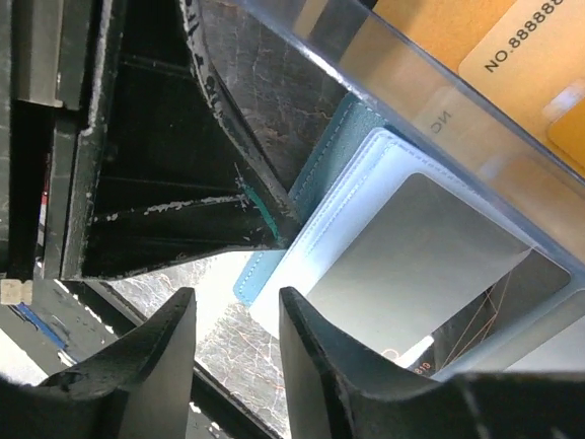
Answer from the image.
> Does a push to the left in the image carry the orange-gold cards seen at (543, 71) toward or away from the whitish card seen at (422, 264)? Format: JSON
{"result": "toward"}
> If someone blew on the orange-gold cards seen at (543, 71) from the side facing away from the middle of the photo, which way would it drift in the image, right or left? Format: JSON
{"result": "left"}
